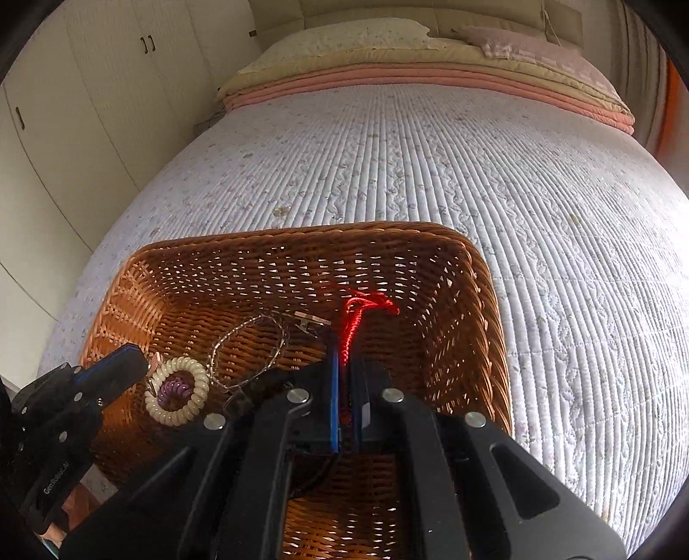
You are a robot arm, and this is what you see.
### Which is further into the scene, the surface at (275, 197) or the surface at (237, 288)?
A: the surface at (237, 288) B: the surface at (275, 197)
B

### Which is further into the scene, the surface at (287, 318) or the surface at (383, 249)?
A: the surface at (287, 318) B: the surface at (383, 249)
A

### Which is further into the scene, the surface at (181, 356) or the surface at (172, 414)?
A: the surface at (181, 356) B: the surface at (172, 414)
A

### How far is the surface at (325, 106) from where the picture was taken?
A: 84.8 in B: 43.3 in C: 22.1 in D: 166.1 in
C

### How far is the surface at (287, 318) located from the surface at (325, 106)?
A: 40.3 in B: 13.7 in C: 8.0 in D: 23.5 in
D

